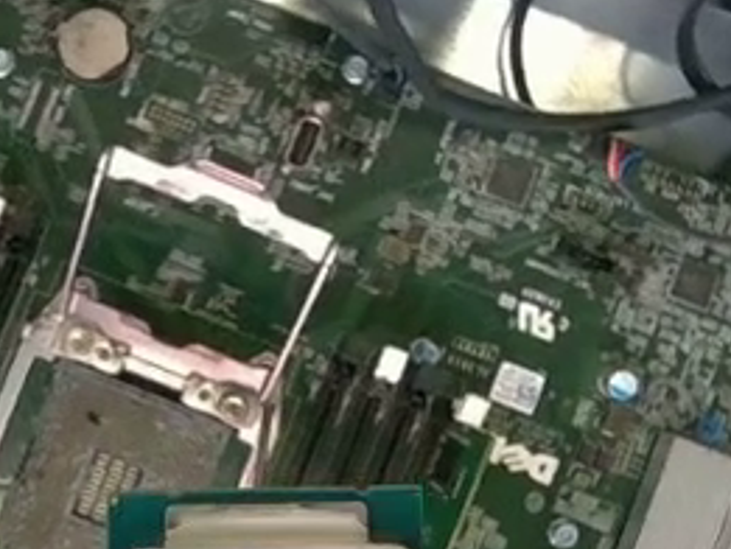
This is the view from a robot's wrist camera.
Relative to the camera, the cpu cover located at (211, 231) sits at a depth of 12 inches.
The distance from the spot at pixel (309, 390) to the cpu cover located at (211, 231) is 2 inches.
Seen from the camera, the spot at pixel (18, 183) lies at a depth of 12 inches.
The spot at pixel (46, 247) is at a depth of 12 inches.
